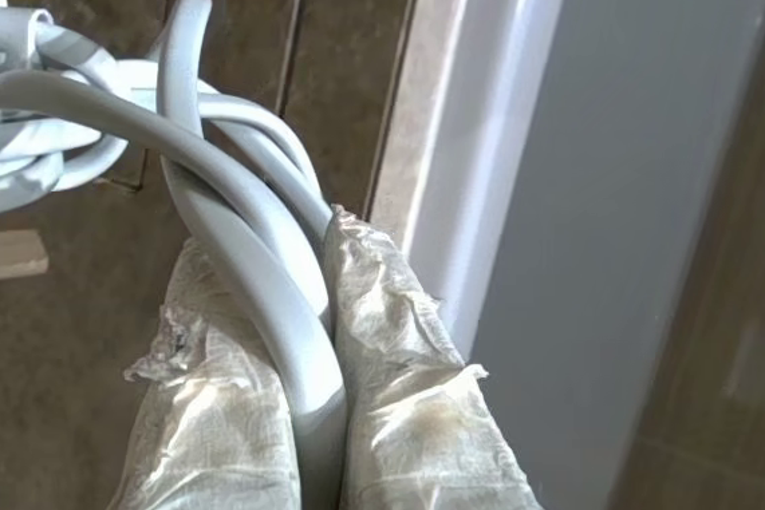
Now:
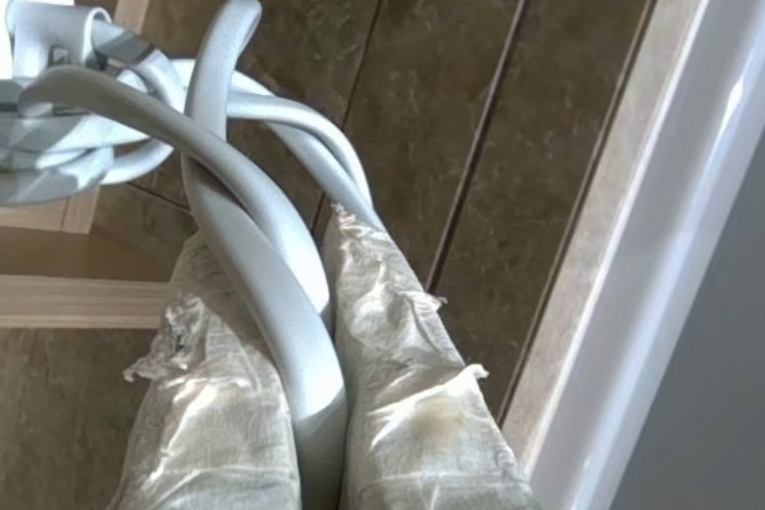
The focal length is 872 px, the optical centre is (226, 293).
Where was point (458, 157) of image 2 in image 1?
[274, 68]
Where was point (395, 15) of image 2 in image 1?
out of view
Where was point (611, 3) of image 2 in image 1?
out of view
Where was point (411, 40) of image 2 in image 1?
out of view
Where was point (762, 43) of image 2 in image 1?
out of view
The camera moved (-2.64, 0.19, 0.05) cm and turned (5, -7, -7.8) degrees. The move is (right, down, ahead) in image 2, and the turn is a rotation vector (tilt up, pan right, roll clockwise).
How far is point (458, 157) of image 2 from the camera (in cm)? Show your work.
In image 1: (274, 68)
Lens distortion: small
Without the rotation = (274, 68) rotated by (-5, 7, 7.8) degrees = (405, 160)
Parallax in x = 405 - 458 = -53 px
Pixels from centre = 405 - 226 = 179 px
Depth = (focal length · move right - pixels from centre · move ahead) / parallax = (872 · (-2.64) - 179 · 0.05) / (-53) = (-2302.08 - 8.95) / (-53) = -2311.03 / (-53) = 43.6 cm
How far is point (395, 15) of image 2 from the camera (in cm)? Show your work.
In image 1: out of view, so can't triangulate
Depth ≈ 46.9 cm
